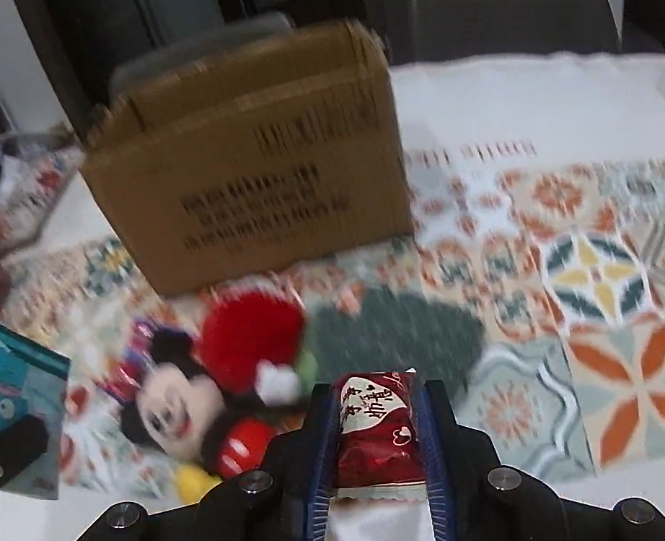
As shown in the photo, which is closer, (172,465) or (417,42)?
(172,465)

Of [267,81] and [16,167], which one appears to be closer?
[267,81]

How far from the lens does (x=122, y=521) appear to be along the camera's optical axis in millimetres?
63

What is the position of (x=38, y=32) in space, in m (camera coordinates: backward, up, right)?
(-1.282, 0.930, -1.184)

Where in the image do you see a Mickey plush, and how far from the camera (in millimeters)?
(184, 409), 250 millimeters

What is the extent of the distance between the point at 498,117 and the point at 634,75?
0.273 m

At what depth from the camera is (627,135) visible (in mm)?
408

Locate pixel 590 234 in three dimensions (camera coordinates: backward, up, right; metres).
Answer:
(-0.327, 0.032, 0.215)

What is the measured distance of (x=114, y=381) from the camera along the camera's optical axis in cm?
31.0

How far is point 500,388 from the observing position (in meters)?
0.262

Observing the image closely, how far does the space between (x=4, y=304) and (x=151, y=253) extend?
0.321 m

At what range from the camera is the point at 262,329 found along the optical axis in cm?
27.7

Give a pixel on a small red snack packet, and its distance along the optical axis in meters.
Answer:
[376, 433], 0.108 meters

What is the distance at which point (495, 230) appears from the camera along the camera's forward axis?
0.356 metres

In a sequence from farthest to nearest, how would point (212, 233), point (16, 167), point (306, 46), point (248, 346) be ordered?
point (16, 167) > point (306, 46) > point (212, 233) > point (248, 346)

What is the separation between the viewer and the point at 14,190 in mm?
576

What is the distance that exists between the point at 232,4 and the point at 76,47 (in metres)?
0.726

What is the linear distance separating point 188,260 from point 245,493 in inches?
12.08

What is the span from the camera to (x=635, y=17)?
7.755ft

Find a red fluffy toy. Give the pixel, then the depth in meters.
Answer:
[249, 336], 0.275 meters
